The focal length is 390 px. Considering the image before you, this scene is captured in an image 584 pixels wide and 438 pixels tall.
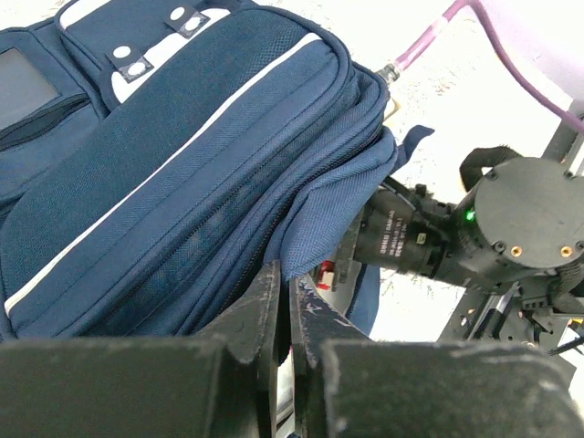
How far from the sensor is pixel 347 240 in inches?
9.89

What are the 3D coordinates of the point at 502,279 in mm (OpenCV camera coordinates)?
(119, 34, 220)

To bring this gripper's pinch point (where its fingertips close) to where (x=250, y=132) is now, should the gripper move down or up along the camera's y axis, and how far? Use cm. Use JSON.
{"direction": "up", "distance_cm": 5.9}

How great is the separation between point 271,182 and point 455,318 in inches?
14.38

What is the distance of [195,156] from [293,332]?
11.7 centimetres

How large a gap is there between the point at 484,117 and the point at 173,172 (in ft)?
1.574

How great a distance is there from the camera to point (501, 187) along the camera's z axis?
18.6 cm

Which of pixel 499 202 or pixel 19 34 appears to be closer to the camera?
pixel 499 202

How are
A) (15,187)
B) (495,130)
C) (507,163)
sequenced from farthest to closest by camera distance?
(495,130) → (15,187) → (507,163)

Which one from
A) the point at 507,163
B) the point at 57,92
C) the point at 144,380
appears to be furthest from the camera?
the point at 57,92

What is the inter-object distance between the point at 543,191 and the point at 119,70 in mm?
304

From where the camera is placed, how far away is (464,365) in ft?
0.107

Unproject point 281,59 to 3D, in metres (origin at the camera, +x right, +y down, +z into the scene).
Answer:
(-0.005, -0.078, 0.193)

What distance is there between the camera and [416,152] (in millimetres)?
486

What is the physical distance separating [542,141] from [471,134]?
0.111 metres

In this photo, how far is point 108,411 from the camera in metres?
0.031

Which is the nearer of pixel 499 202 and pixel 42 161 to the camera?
pixel 499 202

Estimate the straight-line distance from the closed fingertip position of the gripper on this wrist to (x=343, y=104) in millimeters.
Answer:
85

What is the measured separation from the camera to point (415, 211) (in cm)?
25.3

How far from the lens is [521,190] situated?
185 millimetres

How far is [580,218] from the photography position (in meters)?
0.177

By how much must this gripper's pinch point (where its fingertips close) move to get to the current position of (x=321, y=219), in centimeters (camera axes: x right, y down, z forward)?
(1.3, -2.0, 0.1)

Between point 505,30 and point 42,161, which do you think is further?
point 505,30

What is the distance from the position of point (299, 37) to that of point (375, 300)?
23.7 cm

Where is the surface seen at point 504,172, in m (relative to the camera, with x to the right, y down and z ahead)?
(0.103, -0.023, 0.189)

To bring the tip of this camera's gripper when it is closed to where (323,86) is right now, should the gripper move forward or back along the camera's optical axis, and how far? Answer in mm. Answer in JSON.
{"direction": "forward", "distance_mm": 30}

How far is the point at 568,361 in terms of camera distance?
44.9 cm
